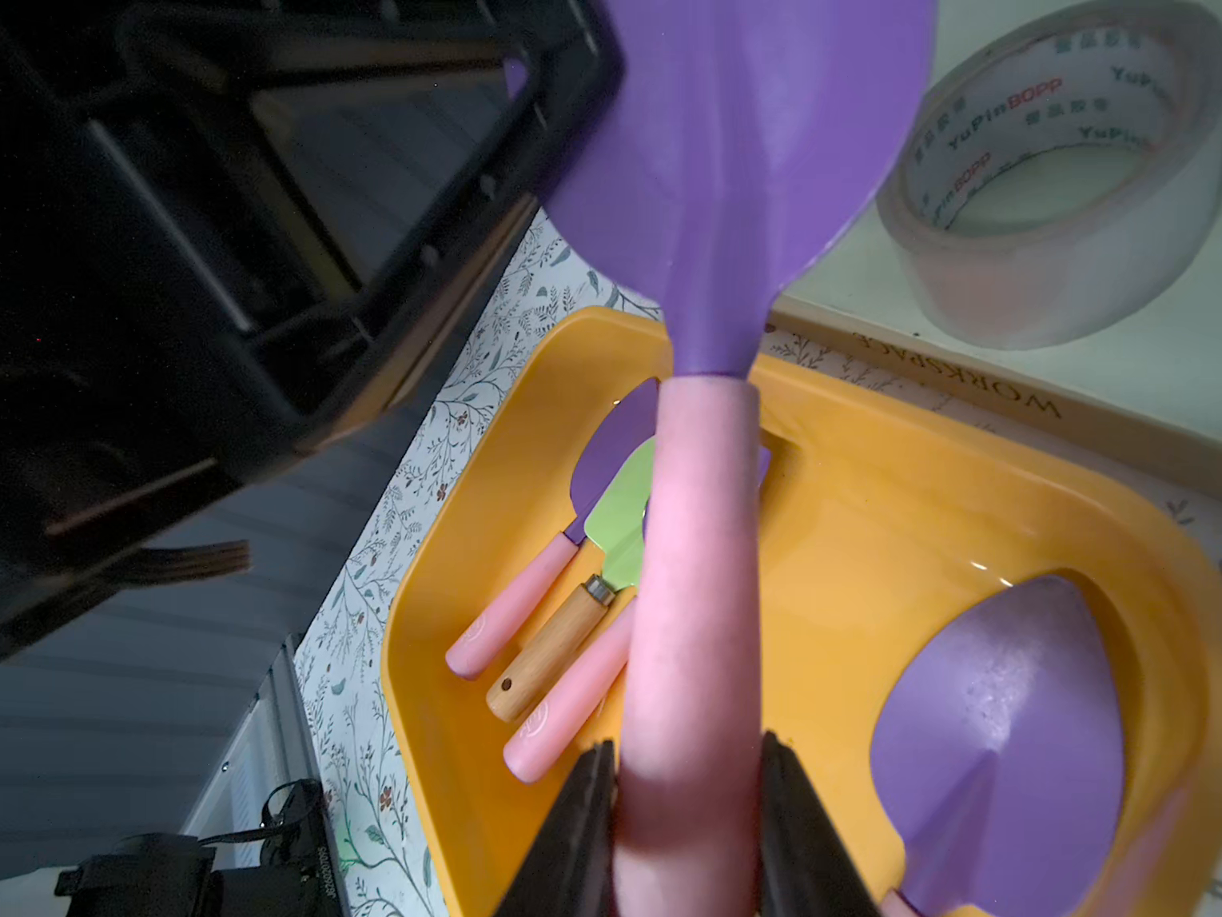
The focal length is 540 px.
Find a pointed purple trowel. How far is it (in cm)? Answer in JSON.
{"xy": [1001, 749], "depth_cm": 17.6}
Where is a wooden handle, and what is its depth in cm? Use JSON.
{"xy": [551, 650], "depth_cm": 31.2}
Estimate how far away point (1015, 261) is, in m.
0.170
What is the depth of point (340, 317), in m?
0.076
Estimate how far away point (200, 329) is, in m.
0.070
